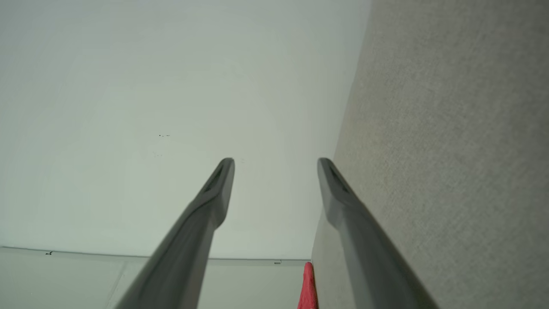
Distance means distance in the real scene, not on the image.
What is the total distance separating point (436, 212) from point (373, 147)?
0.122 meters

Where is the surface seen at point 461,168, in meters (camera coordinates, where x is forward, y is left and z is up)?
(0.147, -0.138, -0.012)

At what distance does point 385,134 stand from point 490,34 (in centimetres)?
13.5

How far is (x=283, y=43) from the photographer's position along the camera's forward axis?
0.522 m

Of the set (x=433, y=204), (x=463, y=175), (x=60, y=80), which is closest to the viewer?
(x=463, y=175)

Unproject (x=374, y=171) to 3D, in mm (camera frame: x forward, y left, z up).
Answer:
(272, -132, -26)

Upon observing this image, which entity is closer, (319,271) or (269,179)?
(319,271)

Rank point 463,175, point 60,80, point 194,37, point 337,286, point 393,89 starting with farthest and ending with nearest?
point 60,80, point 194,37, point 337,286, point 393,89, point 463,175

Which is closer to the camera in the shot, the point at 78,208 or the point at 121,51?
the point at 121,51

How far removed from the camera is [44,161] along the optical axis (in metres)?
0.741

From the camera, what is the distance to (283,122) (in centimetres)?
64.3

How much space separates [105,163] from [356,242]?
3.029 ft

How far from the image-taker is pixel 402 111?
21.6 centimetres

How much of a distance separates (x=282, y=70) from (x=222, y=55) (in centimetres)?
16.3

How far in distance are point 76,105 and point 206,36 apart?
0.478 metres

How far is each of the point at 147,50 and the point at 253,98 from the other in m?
0.304

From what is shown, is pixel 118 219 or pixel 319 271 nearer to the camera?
pixel 319 271

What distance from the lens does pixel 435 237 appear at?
170mm

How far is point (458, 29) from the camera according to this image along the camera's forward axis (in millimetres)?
151

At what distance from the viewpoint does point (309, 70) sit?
555 mm

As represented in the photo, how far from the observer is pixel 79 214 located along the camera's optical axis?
894 millimetres

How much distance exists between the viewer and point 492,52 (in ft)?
0.413

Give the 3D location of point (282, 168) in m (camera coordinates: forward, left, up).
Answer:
(0.741, -0.031, -0.059)
